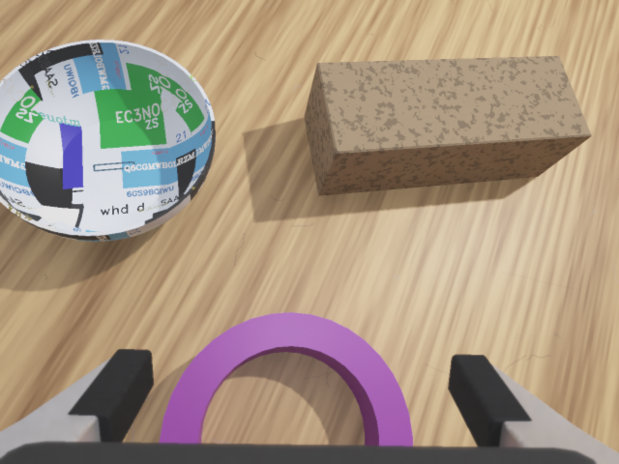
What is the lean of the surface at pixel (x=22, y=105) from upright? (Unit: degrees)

25°

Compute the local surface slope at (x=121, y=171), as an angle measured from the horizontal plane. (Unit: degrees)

0°

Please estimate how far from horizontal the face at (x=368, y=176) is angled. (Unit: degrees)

90°

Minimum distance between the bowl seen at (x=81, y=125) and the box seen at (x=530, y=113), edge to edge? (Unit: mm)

53 mm

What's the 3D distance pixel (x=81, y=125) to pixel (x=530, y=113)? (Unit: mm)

237 mm

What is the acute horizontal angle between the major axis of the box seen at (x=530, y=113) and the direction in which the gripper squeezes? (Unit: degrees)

10°

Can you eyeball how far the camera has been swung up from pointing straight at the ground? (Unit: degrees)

22°

